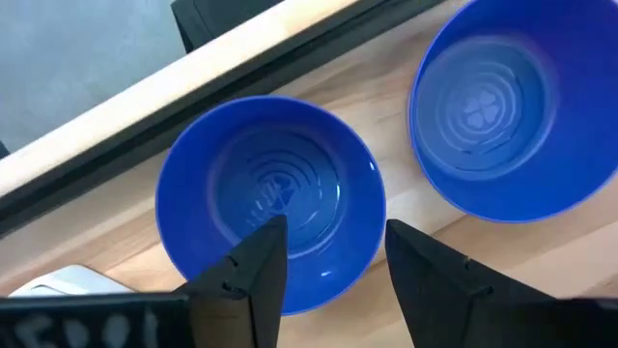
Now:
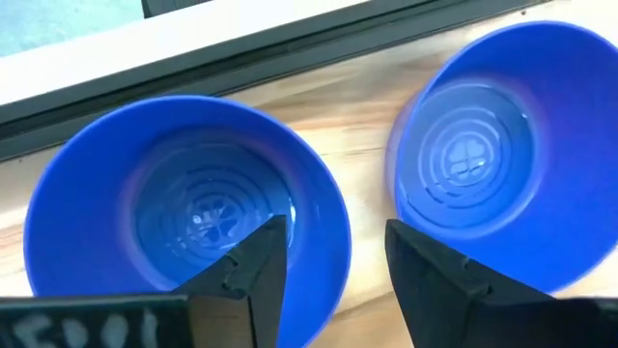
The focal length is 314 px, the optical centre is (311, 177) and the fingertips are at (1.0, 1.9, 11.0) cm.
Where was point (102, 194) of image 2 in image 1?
[195, 183]
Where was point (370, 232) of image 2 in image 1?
[404, 184]
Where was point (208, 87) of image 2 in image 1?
[257, 88]
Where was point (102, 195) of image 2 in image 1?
[195, 184]
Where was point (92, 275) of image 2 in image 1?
[197, 243]
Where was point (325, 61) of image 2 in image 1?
[345, 49]
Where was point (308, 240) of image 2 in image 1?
[349, 203]
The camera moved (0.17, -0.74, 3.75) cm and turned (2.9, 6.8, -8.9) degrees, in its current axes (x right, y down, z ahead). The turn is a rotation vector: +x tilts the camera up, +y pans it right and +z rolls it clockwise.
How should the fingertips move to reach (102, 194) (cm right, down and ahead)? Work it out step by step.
Match in image 1: (195, 183)
Lens distortion: small
With the camera's turn undone = (195, 183) rotated by (-2.9, -6.8, 8.9) degrees = (150, 178)
Disparity in x = 150 - 102 = 48 px
Pixels from centre = 150 - 311 = -161 px
Depth = (focal length × move right - pixels from centre × move ahead) / disparity = (314 × 0.17 - (-161) × 3.75) / 48 = (53.38 - (-603.75)) / 48 = 657.13 / 48 = 13.7 cm
Right of the camera = (x - centre x) × depth / focal length = (102 - 311) × 13.7 / 314 = -9.1 cm
Down from the camera = (y - centre y) × depth / focal length = (194 - 177) × 13.7 / 314 = 0.7 cm
From the fingertips = (right, down, depth) - fingertips = (-9.1, 0.7, 13.7) - (1.0, 1.9, 11.0) = (-10.1, -1.2, 2.7) cm
Would the fingertips close on that exact spot? no
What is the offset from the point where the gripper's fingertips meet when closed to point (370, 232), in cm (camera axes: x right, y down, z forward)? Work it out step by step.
Match in image 1: (404, 184)
Lens distortion: small
With the camera's turn undone = (404, 184) rotated by (-2.9, -6.8, 8.9) degrees = (362, 211)
Disparity in y = 211 - 232 = -21 px
Pixels from centre = 211 - 177 = 34 px
Depth = (focal length × move down - pixels from centre × move ahead) / disparity = (314 × (-0.74) - 34 × 3.75) / (-21) = (-232.36 - 127.5) / (-21) = -359.86 / (-21) = 17.1 cm
Right of the camera = (x - centre x) × depth / focal length = (370 - 311) × 17.1 / 314 = 3.2 cm
Down from the camera = (y - centre y) × depth / focal length = (232 - 177) × 17.1 / 314 = 3.0 cm
From the fingertips = (right, down, depth) - fingertips = (3.2, 3.0, 17.1) - (1.0, 1.9, 11.0) = (2.2, 1.1, 6.1) cm
Would the fingertips close on that exact spot? no
